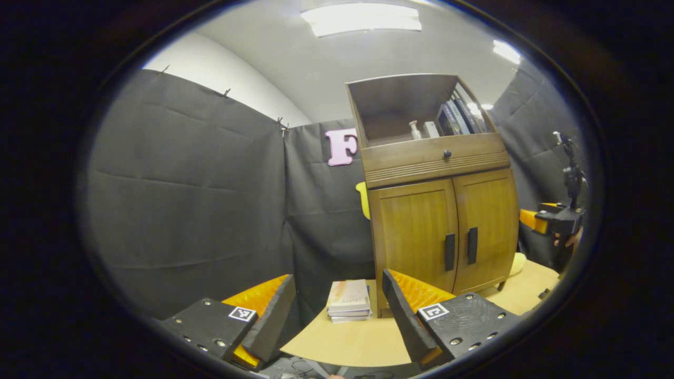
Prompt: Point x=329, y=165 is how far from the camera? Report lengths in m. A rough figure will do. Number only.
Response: 1.09

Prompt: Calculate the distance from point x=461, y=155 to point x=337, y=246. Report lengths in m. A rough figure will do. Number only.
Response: 0.87

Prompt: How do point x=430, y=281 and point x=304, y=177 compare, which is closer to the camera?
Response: point x=430, y=281

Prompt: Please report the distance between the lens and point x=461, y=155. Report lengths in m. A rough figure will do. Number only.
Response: 0.45

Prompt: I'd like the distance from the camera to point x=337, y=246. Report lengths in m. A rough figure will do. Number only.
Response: 1.00

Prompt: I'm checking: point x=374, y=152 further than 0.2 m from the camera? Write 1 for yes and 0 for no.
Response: 1

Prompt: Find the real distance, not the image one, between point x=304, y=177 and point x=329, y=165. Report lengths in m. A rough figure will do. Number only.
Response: 0.19

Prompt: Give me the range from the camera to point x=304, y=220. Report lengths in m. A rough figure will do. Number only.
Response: 1.04

